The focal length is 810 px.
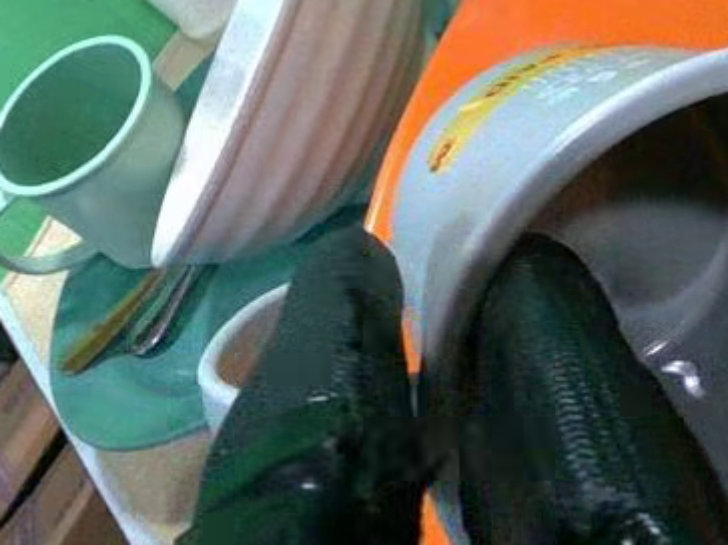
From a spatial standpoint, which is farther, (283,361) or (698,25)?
(698,25)

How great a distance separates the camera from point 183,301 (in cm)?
35.0

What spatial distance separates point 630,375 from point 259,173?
0.16 meters

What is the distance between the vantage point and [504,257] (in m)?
0.08

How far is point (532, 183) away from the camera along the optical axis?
0.08 meters

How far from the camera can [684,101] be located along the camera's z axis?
7.7 cm

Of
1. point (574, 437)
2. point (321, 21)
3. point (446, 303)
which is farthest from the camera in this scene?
point (321, 21)

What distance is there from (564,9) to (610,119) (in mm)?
128

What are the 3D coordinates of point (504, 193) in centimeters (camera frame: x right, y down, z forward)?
(1.4, -0.8, 8.0)

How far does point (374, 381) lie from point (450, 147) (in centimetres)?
5.8

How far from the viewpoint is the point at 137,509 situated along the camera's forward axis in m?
0.32

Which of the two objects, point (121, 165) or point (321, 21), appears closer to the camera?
point (321, 21)

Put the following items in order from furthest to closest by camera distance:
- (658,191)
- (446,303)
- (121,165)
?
1. (121,165)
2. (658,191)
3. (446,303)

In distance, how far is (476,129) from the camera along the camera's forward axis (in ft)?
0.36

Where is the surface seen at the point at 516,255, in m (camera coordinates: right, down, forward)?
(0.015, -0.002, 0.082)

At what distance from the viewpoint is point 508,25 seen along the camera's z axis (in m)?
0.20

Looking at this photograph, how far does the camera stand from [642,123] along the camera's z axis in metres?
0.08

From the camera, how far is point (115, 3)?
527mm

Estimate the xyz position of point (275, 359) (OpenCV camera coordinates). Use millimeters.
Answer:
(-8, 7, 71)

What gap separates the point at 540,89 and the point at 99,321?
0.31 metres

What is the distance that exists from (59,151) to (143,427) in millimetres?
137

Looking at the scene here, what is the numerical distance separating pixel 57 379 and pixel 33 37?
0.870 ft

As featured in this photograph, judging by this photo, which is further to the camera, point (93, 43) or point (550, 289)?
point (93, 43)
